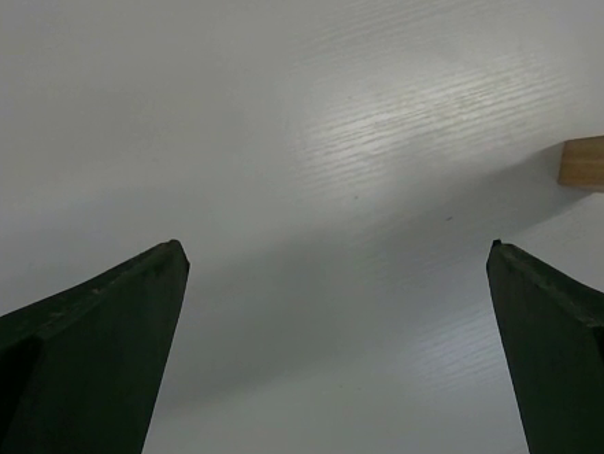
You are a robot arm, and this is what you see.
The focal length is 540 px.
> Roughly how far is the point at x=462, y=351 from the point at x=189, y=10 in the actual scene in millimetres?
About 266 mm
> From this vantage point, how far off is the point at x=462, y=351 in millimetres?
About 339 mm
> How far does the camera sit from the point at x=211, y=8 in millimetres?
About 311 mm
> Report the depth value at the point at x=189, y=10. Use millimetres.
About 310 mm
> Distance of the point at x=373, y=170 from the lens in millimetres?
About 326 mm
